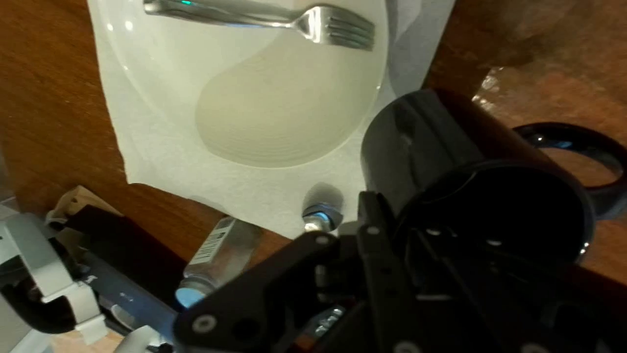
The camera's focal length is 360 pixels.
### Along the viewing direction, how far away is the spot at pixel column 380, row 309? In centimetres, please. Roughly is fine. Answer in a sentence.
The spot at pixel column 380, row 309 has a depth from the camera of 8 cm.

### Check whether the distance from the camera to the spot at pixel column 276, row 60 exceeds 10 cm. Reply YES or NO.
YES

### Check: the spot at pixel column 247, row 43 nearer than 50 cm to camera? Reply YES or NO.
YES

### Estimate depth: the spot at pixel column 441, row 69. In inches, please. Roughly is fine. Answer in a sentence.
The spot at pixel column 441, row 69 has a depth from the camera of 10 in.

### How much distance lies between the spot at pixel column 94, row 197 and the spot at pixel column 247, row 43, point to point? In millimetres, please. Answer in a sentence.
Between the spot at pixel column 94, row 197 and the spot at pixel column 247, row 43, the distance is 329 mm.

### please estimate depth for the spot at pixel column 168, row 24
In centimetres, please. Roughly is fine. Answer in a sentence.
The spot at pixel column 168, row 24 appears at a camera distance of 28 cm.

